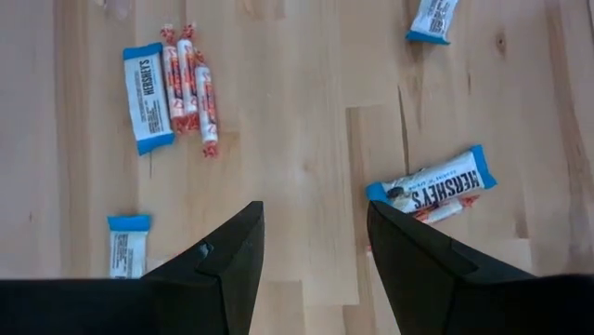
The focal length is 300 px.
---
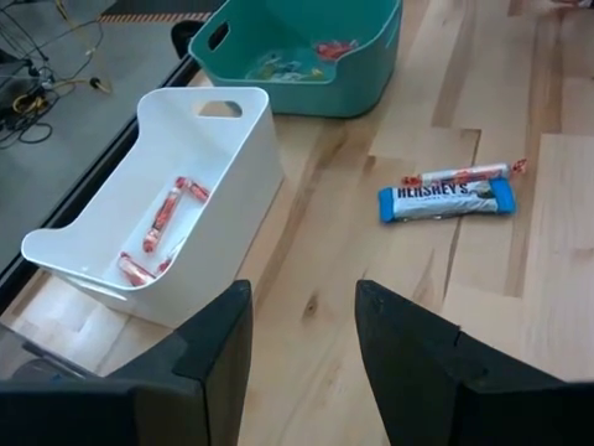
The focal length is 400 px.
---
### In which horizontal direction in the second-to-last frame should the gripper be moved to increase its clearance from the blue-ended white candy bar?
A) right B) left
A

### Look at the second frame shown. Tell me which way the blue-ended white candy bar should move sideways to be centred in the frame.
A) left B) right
A

